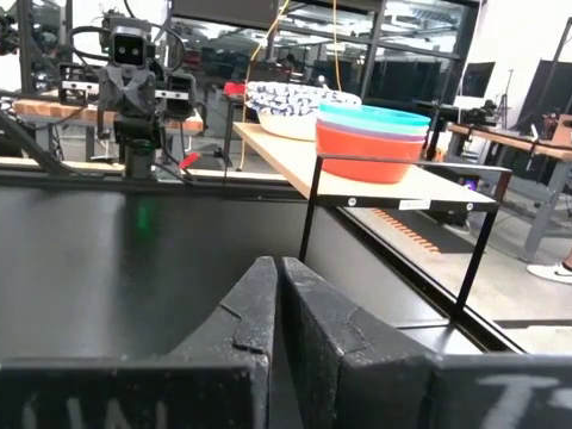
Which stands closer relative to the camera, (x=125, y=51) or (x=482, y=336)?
(x=482, y=336)

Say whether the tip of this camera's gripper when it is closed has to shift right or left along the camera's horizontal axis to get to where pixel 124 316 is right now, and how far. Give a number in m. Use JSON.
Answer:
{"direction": "left", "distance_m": 0.160}

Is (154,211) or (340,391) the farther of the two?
(154,211)

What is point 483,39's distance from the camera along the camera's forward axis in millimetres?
4015

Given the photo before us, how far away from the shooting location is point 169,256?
19.42 inches

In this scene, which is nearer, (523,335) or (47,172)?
(47,172)

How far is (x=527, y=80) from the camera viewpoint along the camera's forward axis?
356.6 cm

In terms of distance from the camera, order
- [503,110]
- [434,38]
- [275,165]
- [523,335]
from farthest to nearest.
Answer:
[434,38] → [503,110] → [523,335] → [275,165]

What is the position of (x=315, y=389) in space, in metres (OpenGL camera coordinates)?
(0.006, -0.034, -0.076)

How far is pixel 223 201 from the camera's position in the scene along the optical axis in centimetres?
71.6

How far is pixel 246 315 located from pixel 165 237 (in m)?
0.500

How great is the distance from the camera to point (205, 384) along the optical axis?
0.034m

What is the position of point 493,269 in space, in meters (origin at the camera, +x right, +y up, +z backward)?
(1.273, -0.342, -2.511)

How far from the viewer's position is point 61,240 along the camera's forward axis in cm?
48.6

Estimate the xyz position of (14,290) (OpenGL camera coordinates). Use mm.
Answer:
(-279, -78, -373)

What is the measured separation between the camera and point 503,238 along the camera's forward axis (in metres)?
3.023

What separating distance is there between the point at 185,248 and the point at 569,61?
3.911 meters

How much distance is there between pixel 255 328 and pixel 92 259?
45.3 cm

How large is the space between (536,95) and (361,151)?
3817 mm

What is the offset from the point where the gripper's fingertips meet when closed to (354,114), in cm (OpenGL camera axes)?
(6.8, 11.9, -29.2)

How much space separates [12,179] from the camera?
651 mm

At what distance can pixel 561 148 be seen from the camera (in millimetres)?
2400

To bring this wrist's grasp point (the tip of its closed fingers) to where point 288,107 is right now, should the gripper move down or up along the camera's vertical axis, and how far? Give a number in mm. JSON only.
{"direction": "up", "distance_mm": 167}

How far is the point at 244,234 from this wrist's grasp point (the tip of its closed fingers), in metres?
0.492

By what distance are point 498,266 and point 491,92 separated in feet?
6.780

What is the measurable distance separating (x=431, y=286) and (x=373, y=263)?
8.8 centimetres

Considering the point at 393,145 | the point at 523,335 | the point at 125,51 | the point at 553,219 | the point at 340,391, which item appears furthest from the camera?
the point at 553,219
